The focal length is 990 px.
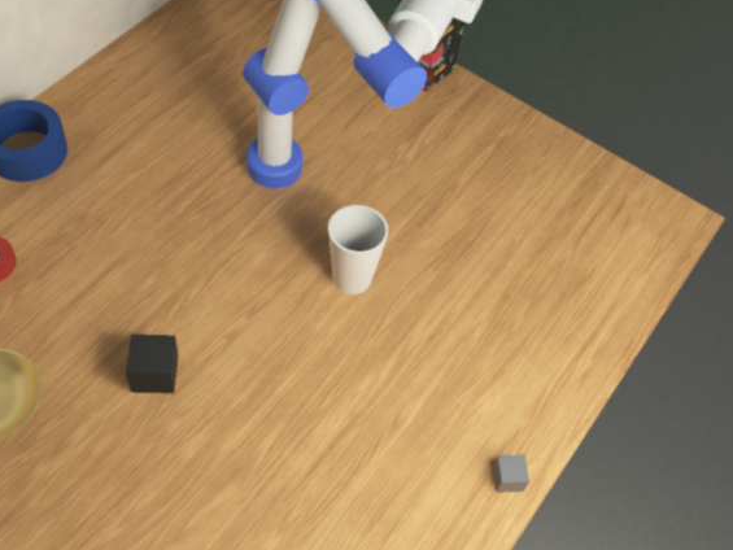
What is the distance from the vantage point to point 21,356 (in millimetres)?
1224

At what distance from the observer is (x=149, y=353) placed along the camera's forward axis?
3.968 feet

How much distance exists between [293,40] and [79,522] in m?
0.624

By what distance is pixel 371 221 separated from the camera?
51.01 inches

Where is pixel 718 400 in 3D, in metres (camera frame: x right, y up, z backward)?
(0.781, -0.278, -2.173)

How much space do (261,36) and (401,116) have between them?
0.893 feet

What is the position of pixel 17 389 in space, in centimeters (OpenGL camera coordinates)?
(-42.3, -13.9, -122.3)

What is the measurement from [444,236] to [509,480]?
38.5 centimetres

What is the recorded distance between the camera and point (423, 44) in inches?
47.19

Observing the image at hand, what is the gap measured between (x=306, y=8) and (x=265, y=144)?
0.239m

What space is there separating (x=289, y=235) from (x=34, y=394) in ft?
1.300

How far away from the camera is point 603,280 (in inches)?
54.76

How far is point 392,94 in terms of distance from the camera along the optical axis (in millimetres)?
1160

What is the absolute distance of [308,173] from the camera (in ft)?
4.769

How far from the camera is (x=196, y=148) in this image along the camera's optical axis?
4.794 ft

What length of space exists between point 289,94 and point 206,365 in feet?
1.195

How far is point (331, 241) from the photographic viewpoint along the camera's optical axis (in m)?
1.260

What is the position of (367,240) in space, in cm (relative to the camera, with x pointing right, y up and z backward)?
(0.2, 4.6, -132.6)
